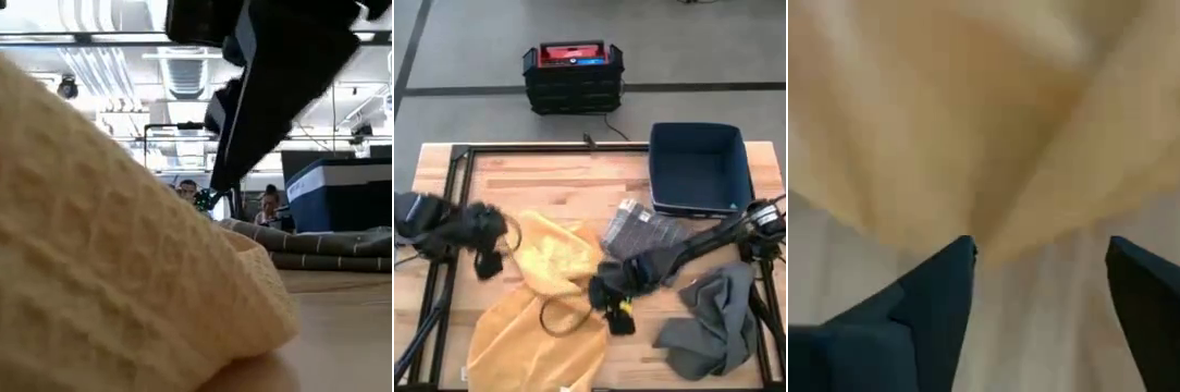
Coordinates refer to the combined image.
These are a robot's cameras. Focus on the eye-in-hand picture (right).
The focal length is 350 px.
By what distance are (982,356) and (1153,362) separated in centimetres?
10.6

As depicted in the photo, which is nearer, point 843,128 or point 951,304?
point 951,304

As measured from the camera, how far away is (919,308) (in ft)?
0.212

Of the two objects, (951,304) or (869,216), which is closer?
(951,304)

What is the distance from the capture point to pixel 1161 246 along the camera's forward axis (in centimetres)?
14.9

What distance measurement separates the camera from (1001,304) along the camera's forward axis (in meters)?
0.167

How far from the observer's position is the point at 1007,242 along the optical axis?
166mm

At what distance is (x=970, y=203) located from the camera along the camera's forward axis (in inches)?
7.04

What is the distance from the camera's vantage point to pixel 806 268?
0.647ft

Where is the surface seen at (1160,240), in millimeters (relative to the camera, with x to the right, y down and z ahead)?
(79, 20, 150)

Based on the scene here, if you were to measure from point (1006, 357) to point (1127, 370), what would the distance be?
54 millimetres

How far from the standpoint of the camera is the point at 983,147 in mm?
180

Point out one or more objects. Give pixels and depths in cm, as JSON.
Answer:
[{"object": "cloth", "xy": [996, 120], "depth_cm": 17.9}]

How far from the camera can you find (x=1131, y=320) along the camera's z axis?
0.280ft

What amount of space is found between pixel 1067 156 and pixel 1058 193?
0.017 meters

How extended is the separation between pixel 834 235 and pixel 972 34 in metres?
0.126

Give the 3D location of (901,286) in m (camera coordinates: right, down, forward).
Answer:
(-0.016, 0.018, 0.073)
